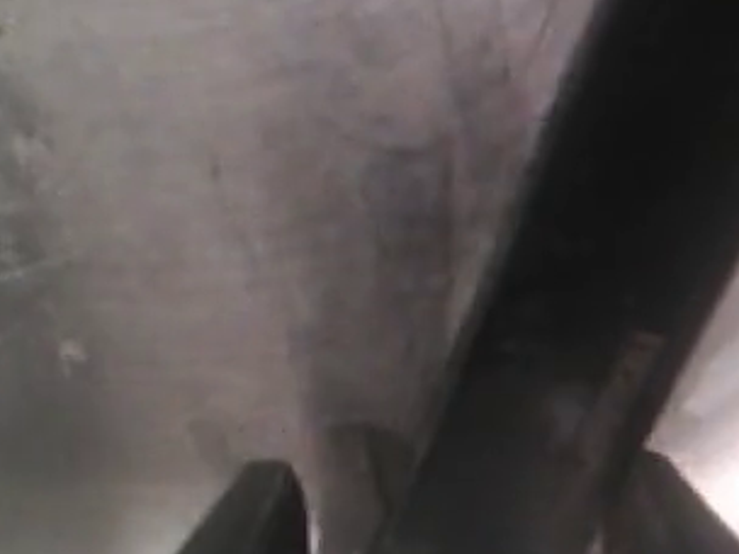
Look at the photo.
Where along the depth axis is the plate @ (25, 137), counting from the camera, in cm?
approximately 11.9 centimetres
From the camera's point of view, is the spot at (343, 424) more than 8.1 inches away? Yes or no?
no
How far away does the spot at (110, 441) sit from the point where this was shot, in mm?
approximately 131 millimetres
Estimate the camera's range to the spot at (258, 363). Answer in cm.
approximately 12.6 centimetres
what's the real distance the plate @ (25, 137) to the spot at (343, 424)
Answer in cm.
approximately 4.3 centimetres
